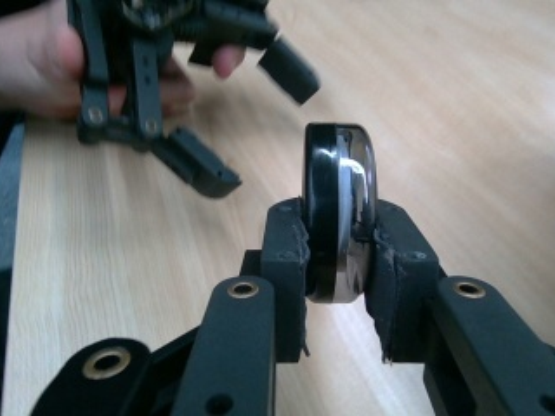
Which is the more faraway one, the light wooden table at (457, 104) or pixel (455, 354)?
light wooden table at (457, 104)
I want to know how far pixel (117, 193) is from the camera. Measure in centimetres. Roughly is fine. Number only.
23
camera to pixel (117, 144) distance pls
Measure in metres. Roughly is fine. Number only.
0.26
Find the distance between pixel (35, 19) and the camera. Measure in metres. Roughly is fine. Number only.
0.21
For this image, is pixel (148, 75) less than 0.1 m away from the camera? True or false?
false
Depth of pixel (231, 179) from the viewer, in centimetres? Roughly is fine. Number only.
18
